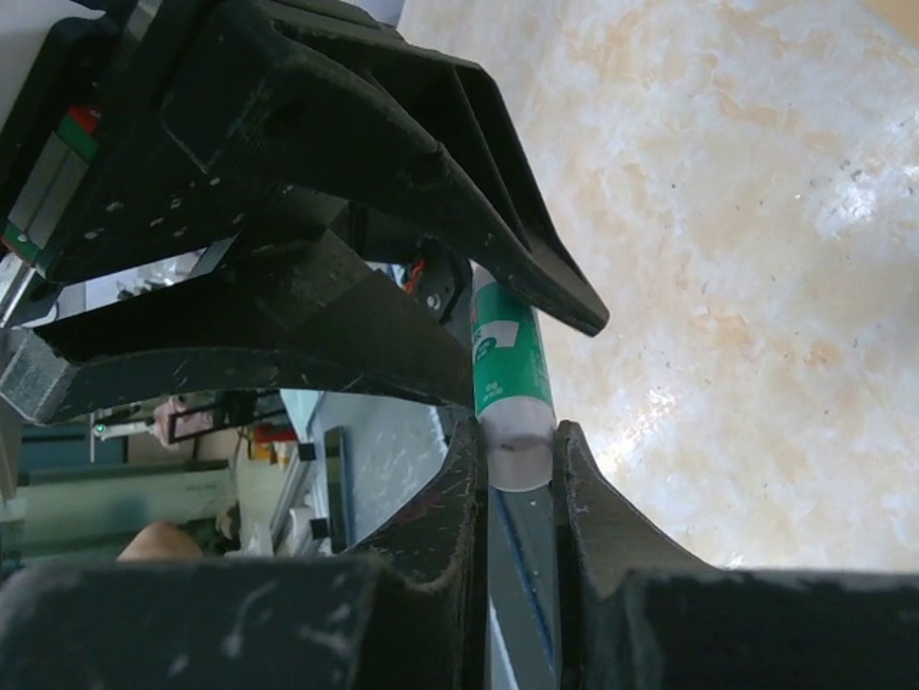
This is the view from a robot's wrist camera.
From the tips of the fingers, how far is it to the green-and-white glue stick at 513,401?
1.3 cm
